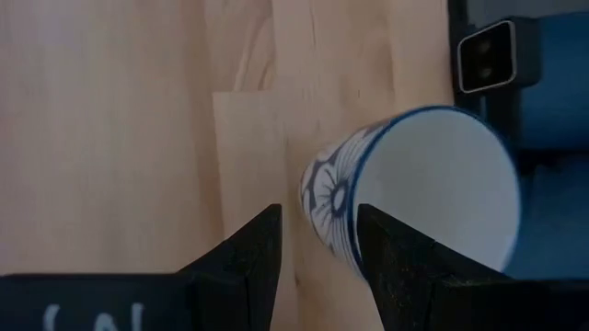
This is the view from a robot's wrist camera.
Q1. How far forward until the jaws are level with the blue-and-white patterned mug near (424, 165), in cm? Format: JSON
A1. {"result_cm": 3.2}

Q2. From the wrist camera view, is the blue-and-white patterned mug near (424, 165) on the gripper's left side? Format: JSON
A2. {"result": false}

